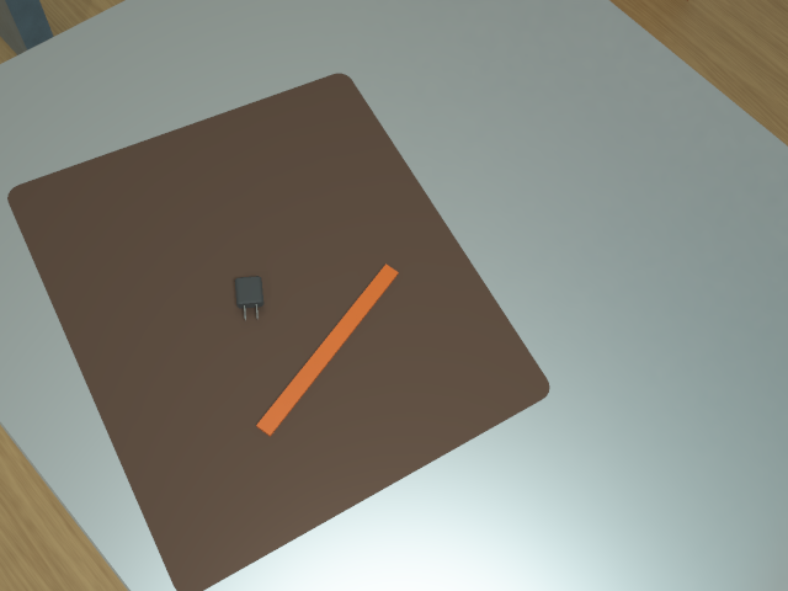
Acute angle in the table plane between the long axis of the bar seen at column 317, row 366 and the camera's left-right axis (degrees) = 56
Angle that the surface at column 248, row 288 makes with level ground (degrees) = 0
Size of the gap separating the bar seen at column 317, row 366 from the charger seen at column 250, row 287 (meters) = 0.070
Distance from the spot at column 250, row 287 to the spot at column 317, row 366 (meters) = 0.112
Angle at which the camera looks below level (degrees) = 64
